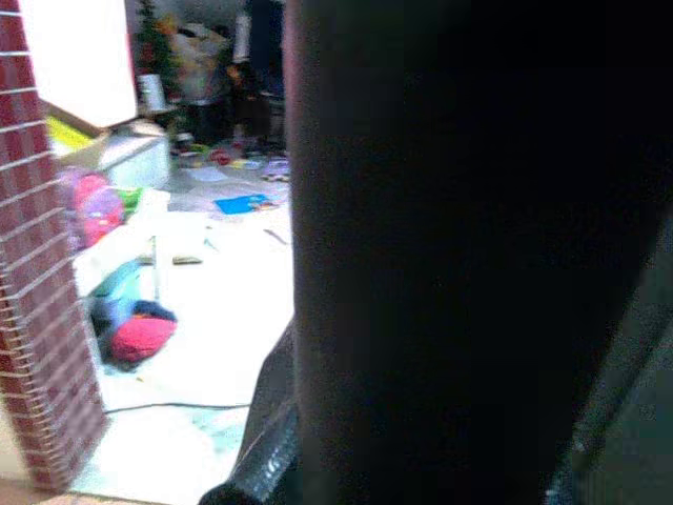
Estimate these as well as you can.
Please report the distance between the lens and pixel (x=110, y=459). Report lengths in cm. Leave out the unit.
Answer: 93.9
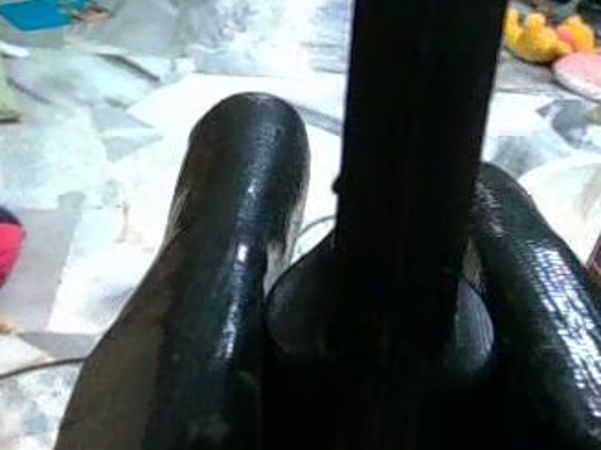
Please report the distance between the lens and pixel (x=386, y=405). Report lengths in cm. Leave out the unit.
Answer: 6.3
